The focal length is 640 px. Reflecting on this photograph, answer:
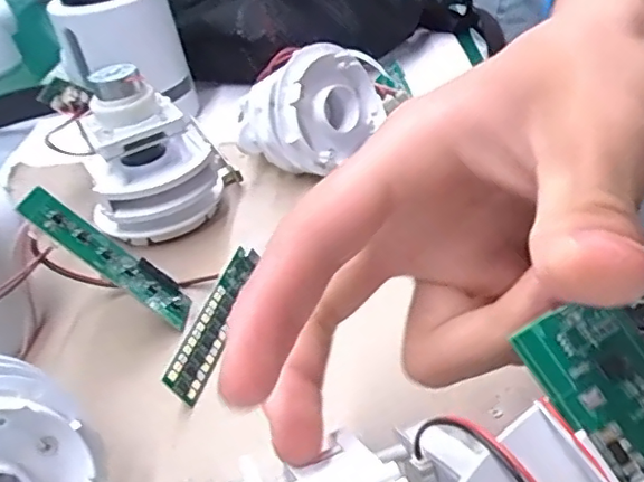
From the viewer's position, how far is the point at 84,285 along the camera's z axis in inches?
11.74

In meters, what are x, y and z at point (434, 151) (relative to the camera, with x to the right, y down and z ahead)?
(0.026, -0.021, 0.148)

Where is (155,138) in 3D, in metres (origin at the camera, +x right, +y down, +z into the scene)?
(-0.082, -0.051, 0.315)

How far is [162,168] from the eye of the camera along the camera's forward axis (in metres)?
0.330

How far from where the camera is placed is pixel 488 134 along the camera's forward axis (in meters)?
0.148

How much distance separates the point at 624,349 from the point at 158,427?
0.565ft

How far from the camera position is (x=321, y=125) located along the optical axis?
1.139ft

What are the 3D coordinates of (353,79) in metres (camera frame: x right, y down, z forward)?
(0.018, -0.091, 0.358)

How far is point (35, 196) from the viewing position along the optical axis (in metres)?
0.255

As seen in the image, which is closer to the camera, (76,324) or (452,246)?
(452,246)

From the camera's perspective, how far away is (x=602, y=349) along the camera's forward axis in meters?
0.124

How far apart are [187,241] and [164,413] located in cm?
11.4

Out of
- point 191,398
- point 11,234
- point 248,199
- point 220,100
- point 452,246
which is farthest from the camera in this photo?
point 220,100

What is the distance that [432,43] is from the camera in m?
0.519

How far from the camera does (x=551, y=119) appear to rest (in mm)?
141

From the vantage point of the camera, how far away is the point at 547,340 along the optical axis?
4.95 inches

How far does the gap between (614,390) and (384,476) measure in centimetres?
4.9

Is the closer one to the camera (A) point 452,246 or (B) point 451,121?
(B) point 451,121

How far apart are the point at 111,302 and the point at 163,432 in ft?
0.280

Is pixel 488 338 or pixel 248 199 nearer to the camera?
pixel 488 338

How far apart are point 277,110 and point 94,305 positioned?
135mm

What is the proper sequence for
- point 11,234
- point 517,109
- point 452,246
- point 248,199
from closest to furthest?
point 517,109 < point 452,246 < point 11,234 < point 248,199

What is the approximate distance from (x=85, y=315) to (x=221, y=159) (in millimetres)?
128
